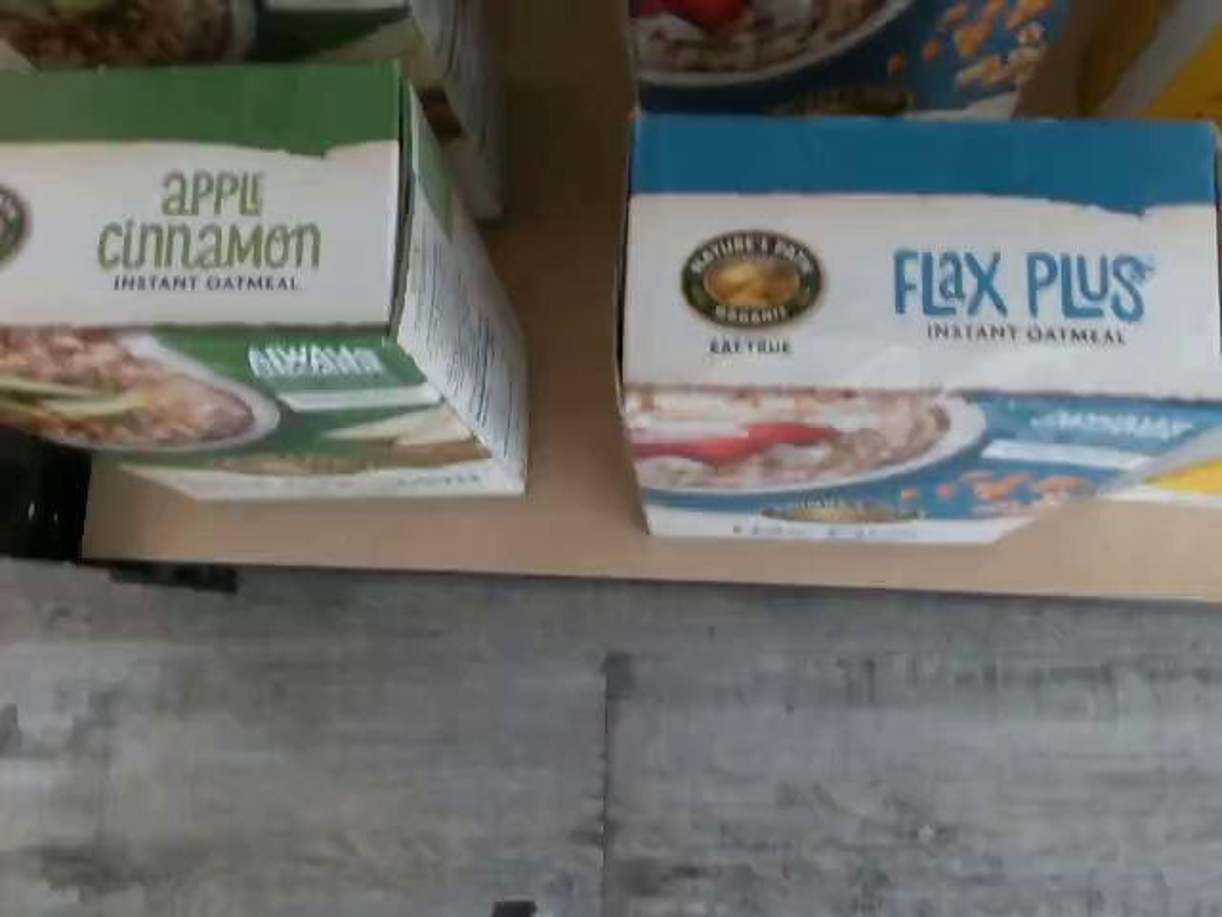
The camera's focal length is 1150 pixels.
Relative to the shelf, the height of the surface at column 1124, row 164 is 8.0 in.
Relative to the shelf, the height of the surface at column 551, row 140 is 0.0 in.
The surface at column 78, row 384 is 7.0 in above the shelf.
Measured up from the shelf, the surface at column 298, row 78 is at 7.9 in.
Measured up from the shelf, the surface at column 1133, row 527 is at 0.0 in.
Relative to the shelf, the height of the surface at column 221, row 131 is 7.9 in.
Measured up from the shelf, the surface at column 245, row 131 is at 7.9 in.
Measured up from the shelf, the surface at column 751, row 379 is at 8.0 in.
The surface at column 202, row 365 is 7.6 in above the shelf.
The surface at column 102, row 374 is 7.3 in above the shelf.
